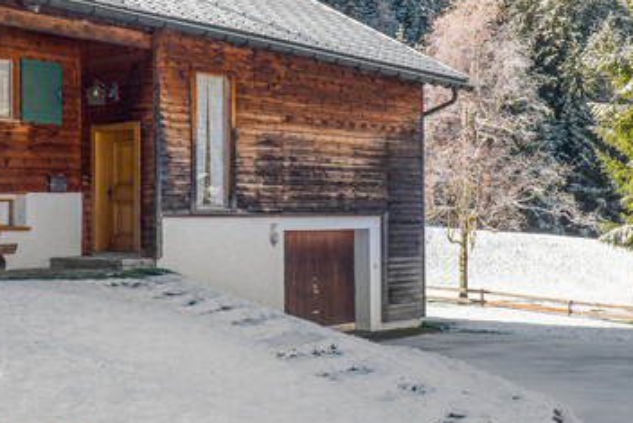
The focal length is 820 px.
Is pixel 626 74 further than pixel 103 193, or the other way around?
pixel 626 74

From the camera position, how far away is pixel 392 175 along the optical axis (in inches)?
634

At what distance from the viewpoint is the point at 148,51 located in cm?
1259

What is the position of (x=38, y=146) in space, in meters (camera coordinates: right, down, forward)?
(-4.39, -1.03, 13.23)

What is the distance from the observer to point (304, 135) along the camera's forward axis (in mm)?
14466

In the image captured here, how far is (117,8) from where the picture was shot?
11205mm

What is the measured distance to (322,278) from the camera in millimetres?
15547

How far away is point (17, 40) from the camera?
13.0 m

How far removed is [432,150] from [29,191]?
16.4 m

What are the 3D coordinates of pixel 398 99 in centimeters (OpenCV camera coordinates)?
(162, -220, 1613)

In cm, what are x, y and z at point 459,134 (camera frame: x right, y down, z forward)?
(472, -255, 2690)

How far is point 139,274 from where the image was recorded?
1156cm

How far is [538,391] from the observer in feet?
30.8

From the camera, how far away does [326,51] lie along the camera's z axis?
13685 mm

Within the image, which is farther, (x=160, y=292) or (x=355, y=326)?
(x=355, y=326)

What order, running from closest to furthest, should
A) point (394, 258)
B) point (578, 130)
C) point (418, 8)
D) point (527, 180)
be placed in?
point (394, 258) < point (527, 180) < point (578, 130) < point (418, 8)

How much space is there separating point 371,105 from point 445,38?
41.7 feet

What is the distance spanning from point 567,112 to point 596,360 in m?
38.2

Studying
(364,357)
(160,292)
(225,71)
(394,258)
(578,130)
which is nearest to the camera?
(364,357)

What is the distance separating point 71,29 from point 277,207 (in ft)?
14.7

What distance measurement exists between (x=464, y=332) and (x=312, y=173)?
4903 millimetres

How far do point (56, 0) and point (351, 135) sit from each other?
20.7 ft
